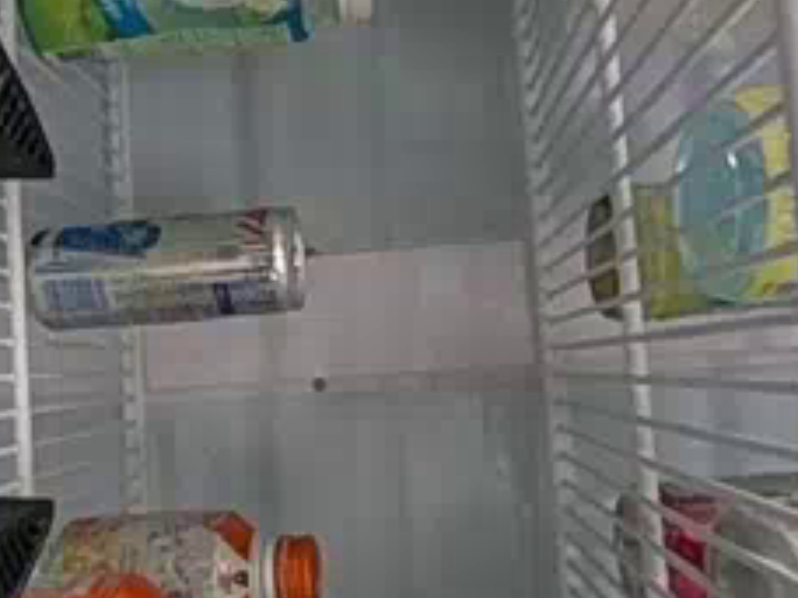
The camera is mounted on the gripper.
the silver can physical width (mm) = 49
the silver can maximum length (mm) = 133
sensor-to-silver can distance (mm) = 358
